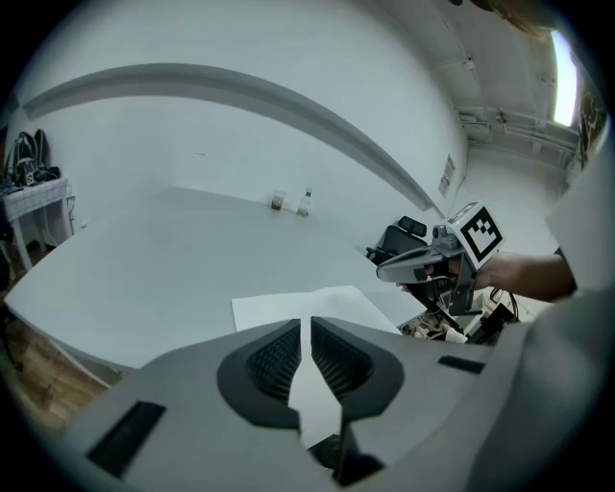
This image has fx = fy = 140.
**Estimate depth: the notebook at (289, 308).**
23.6 cm.

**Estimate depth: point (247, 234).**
44.1 cm.

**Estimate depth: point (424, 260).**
17.3 cm.

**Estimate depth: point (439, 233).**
18.1 cm.

